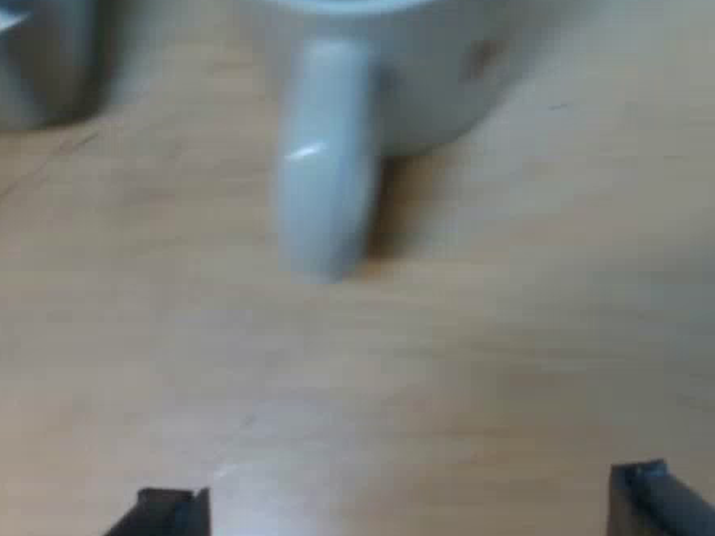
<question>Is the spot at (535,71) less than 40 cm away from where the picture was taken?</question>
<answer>Yes.</answer>
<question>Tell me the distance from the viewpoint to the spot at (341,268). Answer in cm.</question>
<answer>24.2</answer>
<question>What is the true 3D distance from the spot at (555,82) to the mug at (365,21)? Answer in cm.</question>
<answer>10.5</answer>
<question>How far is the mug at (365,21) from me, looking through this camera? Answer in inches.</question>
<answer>8.1</answer>
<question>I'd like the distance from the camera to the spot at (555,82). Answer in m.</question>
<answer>0.295</answer>
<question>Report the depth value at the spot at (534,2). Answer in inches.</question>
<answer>11.8</answer>
